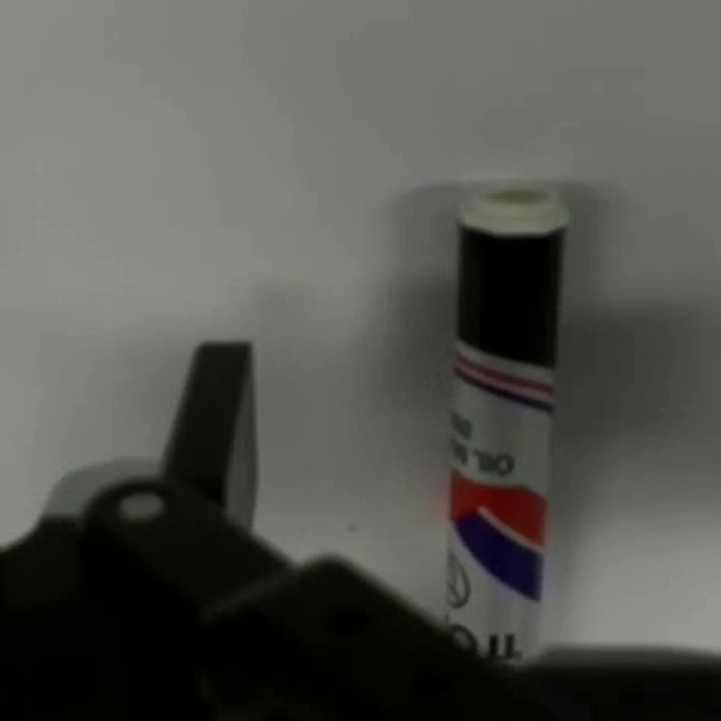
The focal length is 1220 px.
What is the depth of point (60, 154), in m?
0.186
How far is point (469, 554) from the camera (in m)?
0.192
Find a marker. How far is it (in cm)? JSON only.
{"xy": [511, 217], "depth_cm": 17.9}
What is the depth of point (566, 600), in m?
0.209
